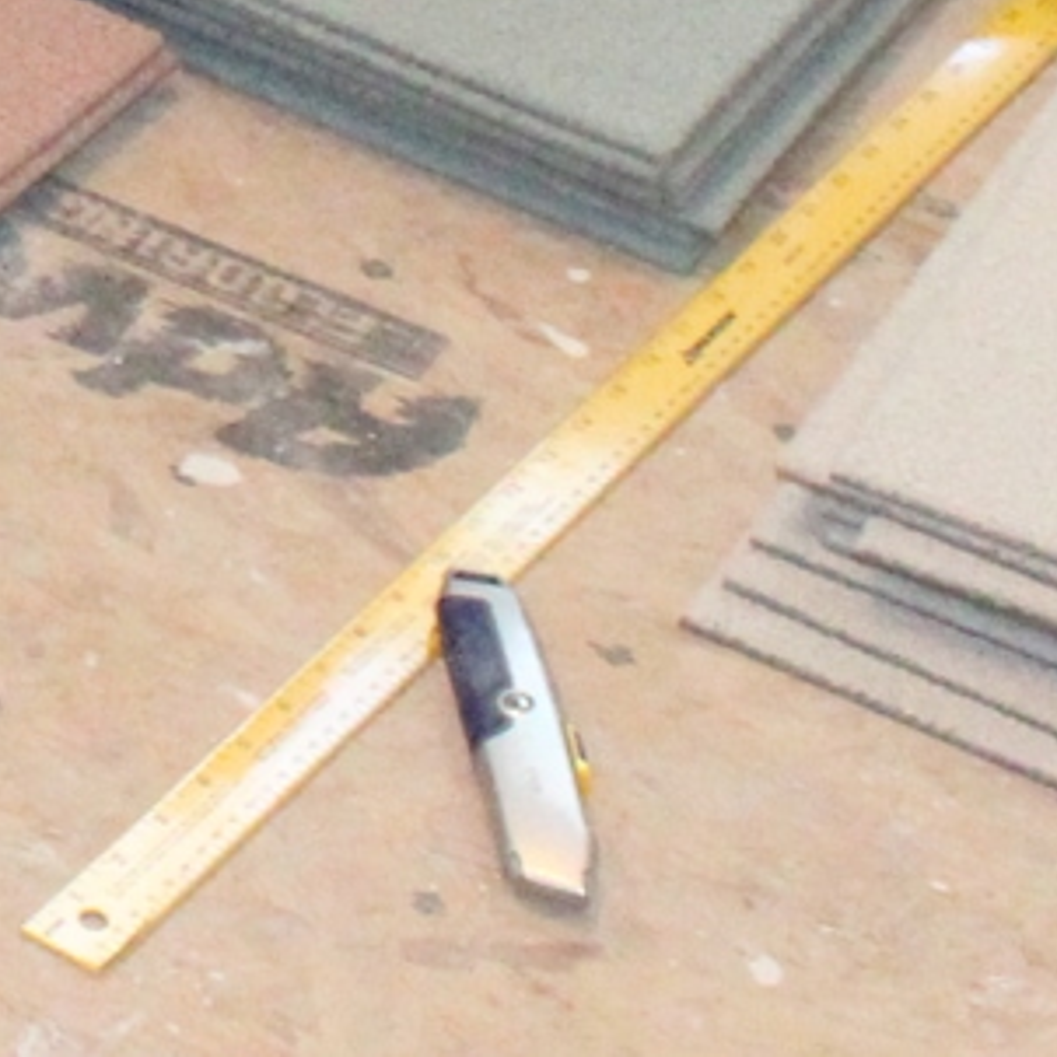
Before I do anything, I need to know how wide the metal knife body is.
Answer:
0.04 metres
